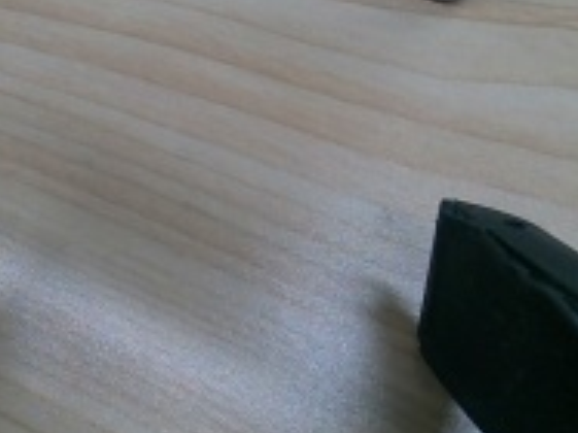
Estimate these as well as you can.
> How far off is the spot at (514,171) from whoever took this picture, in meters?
That's 0.129 m.
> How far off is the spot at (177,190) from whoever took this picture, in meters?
That's 0.115 m.
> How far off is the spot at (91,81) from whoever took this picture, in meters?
That's 0.123 m.
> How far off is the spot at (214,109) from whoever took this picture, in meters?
That's 0.124 m.
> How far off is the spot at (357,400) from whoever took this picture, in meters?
That's 0.103 m.
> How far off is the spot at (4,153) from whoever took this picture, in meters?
That's 0.112 m.
